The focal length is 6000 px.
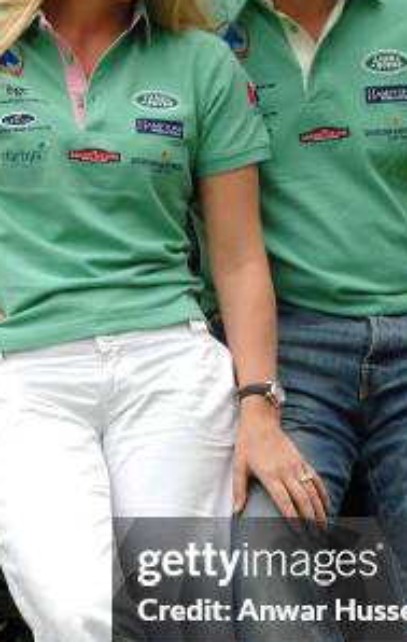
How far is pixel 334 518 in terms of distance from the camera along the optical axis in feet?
28.1

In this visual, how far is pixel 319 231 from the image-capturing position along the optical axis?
8.84 meters

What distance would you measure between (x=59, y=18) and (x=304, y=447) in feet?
2.48

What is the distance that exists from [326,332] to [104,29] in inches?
21.6

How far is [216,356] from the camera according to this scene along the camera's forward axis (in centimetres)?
853

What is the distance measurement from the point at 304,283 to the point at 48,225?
0.52m

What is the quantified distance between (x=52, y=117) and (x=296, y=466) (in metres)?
0.63

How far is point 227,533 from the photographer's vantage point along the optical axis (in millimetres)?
8350

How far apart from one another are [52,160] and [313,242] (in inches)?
21.6

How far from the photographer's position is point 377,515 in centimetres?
868

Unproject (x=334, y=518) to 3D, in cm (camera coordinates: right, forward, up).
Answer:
(19, 858, -28)

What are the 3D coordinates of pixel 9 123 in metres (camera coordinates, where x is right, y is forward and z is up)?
(-0.27, 8.49, 0.28)

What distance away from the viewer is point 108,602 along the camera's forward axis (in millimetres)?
7944

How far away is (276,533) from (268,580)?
101mm

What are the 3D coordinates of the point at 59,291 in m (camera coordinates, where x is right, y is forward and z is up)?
(-0.20, 8.39, 0.04)

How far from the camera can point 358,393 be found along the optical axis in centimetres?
868

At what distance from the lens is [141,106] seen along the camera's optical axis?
8.54 metres

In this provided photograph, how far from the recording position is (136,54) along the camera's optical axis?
342 inches
